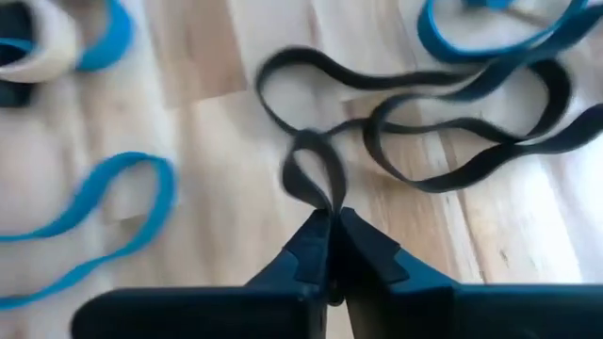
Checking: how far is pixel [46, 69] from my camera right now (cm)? 13.2 centimeters.
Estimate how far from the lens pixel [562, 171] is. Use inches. 6.1 inches.
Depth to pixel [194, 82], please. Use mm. 157 millimeters.
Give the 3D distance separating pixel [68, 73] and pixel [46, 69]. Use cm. 2.7 centimeters.
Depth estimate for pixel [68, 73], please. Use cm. 15.7 centimeters.
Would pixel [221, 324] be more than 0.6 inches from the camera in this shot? Yes.
